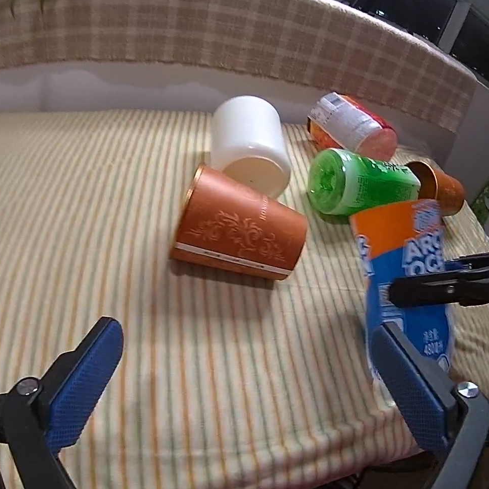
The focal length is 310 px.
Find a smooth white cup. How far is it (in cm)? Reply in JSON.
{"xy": [249, 152], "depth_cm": 23.8}
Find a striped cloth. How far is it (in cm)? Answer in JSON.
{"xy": [14, 229], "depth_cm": 20.6}
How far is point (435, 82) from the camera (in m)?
0.404
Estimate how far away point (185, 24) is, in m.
0.307
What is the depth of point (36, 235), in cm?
21.0
